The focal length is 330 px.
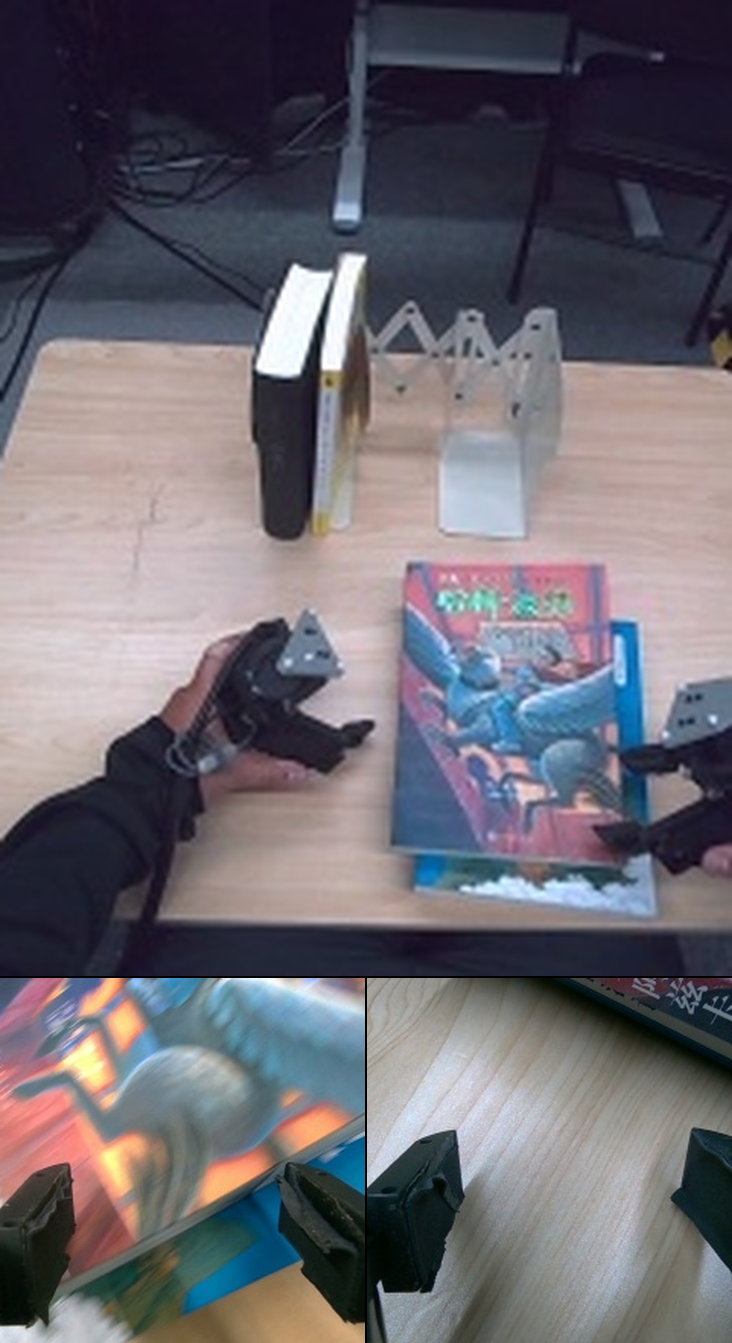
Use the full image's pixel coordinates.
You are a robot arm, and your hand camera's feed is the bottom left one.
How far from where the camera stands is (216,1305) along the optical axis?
140mm

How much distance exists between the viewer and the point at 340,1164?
11.7 cm

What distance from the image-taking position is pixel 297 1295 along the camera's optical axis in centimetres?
13.9

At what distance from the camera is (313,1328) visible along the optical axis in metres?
0.135

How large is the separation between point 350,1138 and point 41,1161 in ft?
0.361

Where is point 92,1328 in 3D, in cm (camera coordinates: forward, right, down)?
(12.2, -3.4, 6.4)

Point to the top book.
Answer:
(169, 1115)

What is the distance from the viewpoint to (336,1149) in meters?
0.118

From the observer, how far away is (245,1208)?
0.403 feet

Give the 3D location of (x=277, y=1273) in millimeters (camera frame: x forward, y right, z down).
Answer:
(142, 39, 47)

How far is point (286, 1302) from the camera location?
5.46 inches

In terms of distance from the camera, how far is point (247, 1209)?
0.123 meters
